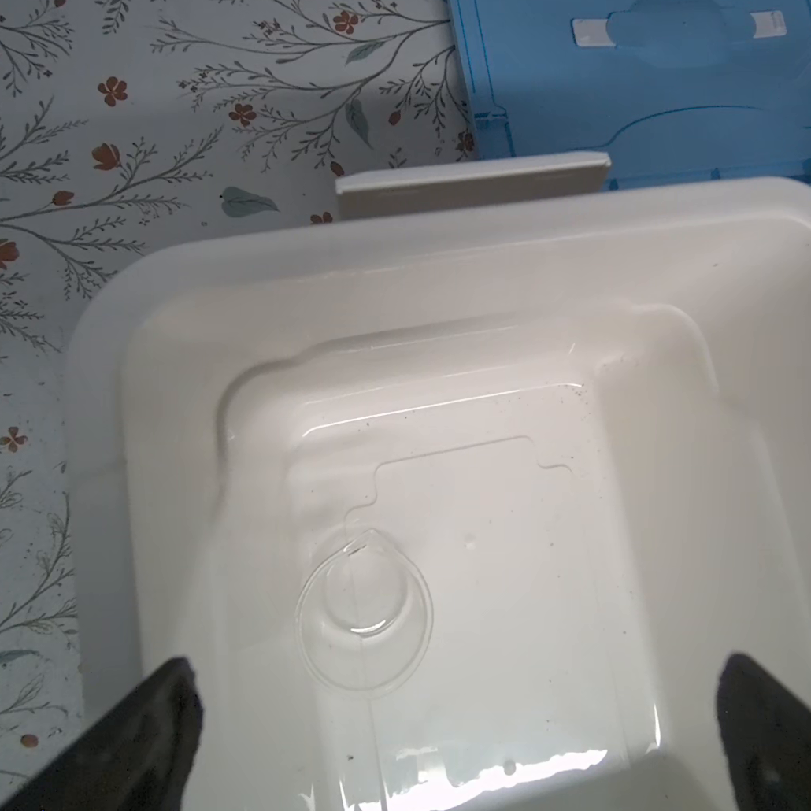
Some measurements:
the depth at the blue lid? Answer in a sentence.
In camera coordinates, the blue lid has a depth of 0.376 m.

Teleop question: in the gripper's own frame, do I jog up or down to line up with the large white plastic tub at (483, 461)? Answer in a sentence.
For pointing at the large white plastic tub at (483, 461), the required vertical shift in the gripper's own frame is down.

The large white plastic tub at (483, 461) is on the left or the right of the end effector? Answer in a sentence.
Relative to the gripper, the large white plastic tub is on the right.

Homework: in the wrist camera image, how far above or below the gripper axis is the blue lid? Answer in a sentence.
In the gripper's frame, the blue lid sits relative to its pointing line, up or down, at 0.123 m up.

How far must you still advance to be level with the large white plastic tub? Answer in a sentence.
For the fingertips to be even with the large white plastic tub, the arm must advance 0.200 m.

